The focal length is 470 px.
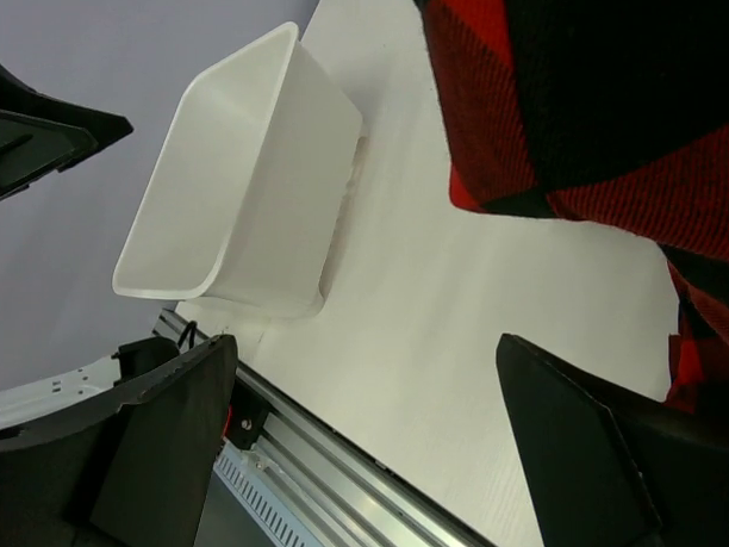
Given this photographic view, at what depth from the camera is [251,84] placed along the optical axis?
2.244 feet

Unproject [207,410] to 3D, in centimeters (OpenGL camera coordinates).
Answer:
(-4.0, -3.5, -11.9)

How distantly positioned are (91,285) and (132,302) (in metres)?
0.077

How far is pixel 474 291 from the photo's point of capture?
450mm

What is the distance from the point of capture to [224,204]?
733 millimetres

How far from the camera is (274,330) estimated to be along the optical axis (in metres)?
0.636

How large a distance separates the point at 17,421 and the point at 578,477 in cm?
57.6

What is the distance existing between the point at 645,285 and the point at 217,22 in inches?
31.81

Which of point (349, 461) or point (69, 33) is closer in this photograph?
point (349, 461)

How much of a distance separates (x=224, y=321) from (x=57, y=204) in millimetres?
320

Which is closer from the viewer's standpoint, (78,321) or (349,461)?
(349,461)

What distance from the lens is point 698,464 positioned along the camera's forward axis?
5.6 cm

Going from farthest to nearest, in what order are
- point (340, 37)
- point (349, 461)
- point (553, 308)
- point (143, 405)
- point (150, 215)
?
point (340, 37), point (150, 215), point (349, 461), point (553, 308), point (143, 405)

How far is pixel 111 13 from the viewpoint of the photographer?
2.352 feet

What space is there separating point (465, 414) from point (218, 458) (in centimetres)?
37.5

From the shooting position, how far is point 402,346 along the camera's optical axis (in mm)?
486

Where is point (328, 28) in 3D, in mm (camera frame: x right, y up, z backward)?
(-64, 435, -828)

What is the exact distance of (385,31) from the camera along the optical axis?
70.4 cm

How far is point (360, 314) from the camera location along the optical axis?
0.541 m

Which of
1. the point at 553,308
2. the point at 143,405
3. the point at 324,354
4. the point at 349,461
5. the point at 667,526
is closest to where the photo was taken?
the point at 667,526

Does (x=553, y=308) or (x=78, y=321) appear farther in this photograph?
(x=78, y=321)

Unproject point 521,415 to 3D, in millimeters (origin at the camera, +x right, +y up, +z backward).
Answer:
(41, -38, -122)

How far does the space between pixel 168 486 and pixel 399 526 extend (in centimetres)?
37.7
